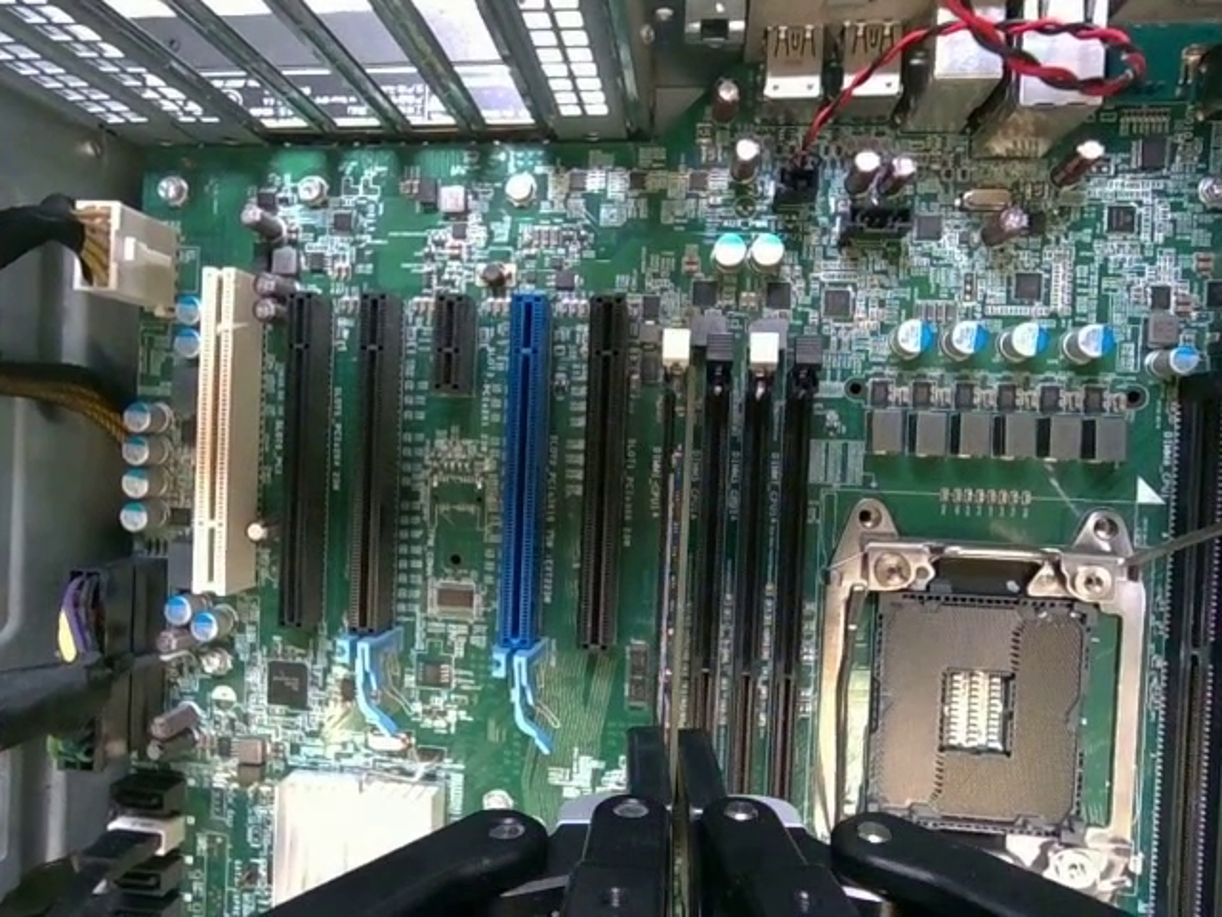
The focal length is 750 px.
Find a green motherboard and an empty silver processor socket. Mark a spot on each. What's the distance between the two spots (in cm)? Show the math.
Green motherboard: pixel (461, 518), depth: about 20.4 cm
Empty silver processor socket: pixel (984, 698), depth: about 18.7 cm
Offset across the image: about 14.1 cm
Depth offset = 20.4 - 18.7 = 1.7 cm
Straight-line distance = sqrt(offset across the image^2 + depth offset^2) = sqrt(14.1^2 + 1.7^2) = 14.2 cm
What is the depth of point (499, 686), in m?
0.20
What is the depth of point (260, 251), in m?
0.21
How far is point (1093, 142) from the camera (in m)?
0.17
